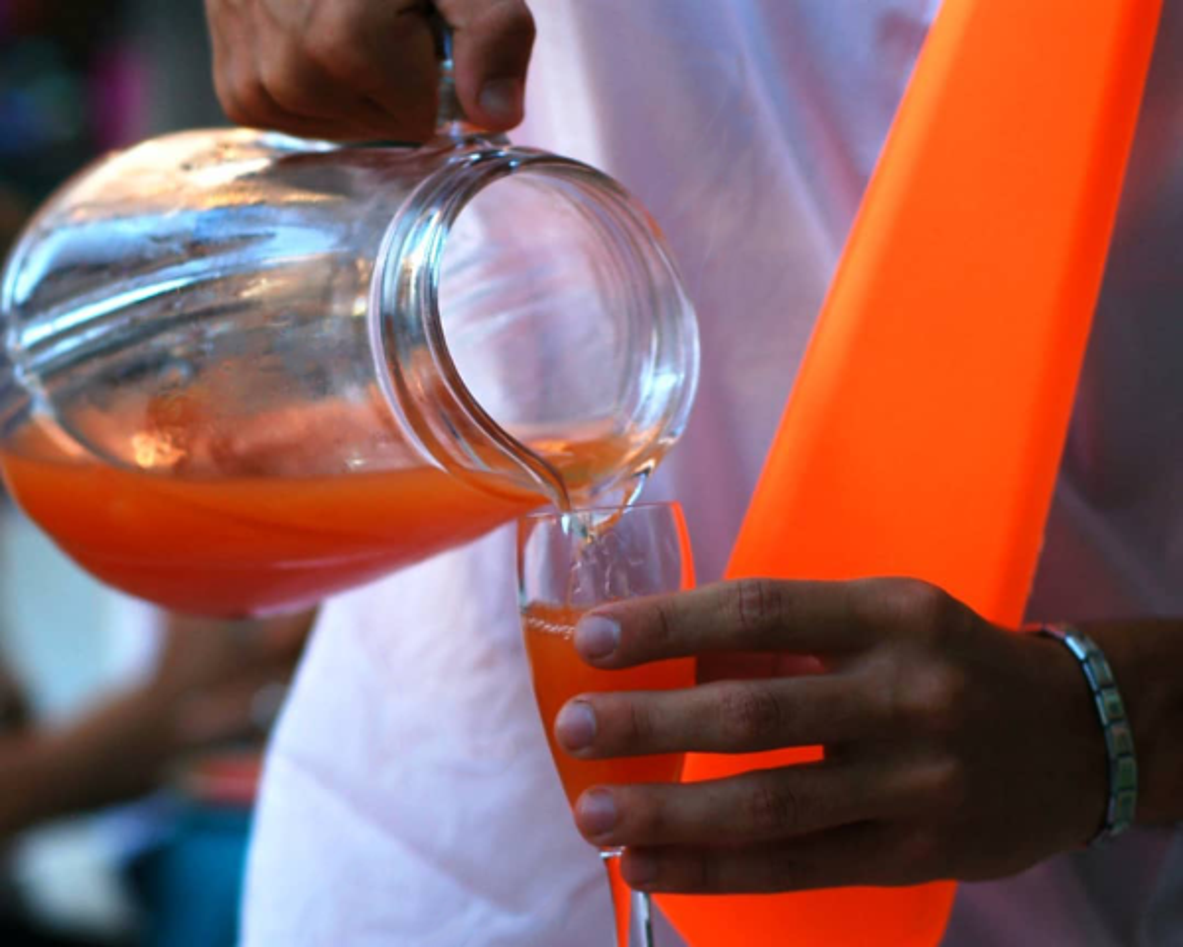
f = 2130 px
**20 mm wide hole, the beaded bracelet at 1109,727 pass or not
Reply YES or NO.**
YES

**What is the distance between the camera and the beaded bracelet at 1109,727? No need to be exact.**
about 577 mm

